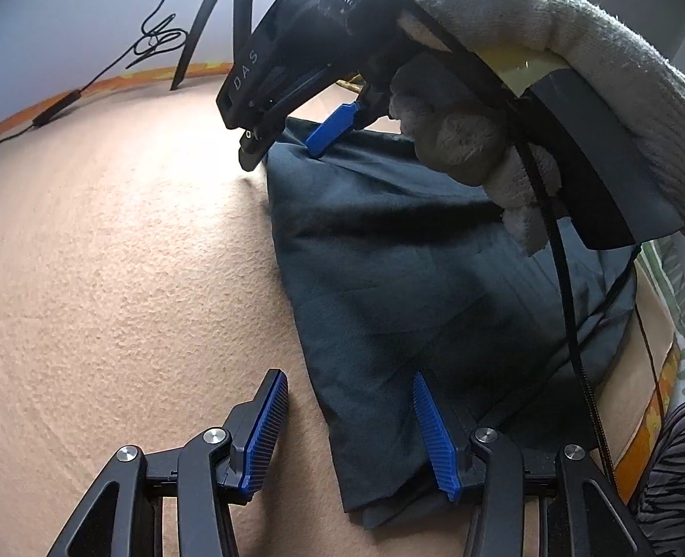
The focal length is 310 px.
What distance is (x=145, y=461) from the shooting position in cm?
6.0

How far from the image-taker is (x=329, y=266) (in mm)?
150

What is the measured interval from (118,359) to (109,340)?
0.034 ft

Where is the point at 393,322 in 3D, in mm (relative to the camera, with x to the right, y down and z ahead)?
(23, 20, 138)

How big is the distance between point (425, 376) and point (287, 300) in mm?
73

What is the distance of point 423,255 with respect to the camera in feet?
0.565

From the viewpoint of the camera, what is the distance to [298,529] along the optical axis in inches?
3.42

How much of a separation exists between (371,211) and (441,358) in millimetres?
87

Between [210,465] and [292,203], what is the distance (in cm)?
13.3

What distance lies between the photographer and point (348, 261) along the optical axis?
153 mm

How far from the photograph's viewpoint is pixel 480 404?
0.125m

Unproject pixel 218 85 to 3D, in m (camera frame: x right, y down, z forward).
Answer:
(-0.128, -0.200, 0.255)

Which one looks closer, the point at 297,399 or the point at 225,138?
the point at 297,399

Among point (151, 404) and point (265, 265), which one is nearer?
point (151, 404)

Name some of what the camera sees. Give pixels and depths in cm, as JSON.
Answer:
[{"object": "pants", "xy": [407, 289], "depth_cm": 15.2}]

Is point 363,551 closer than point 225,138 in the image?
Yes

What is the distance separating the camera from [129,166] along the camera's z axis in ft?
0.542

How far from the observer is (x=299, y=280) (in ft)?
0.478
